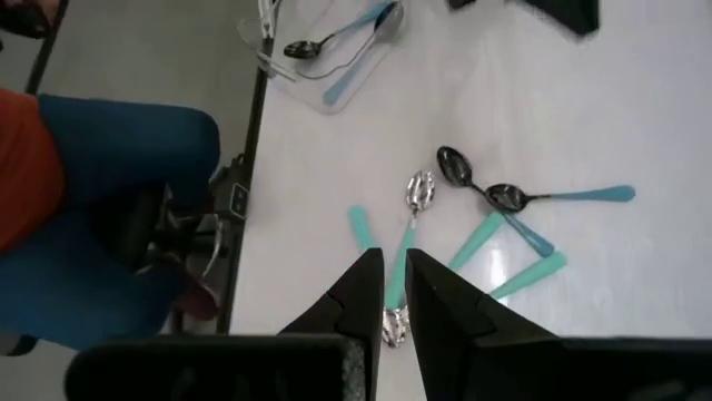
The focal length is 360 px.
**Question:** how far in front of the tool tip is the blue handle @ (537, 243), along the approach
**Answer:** Approx. 33.3 centimeters.

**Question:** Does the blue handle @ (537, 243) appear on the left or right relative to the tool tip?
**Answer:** Right.

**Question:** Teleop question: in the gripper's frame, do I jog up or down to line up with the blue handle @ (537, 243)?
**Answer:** Down.

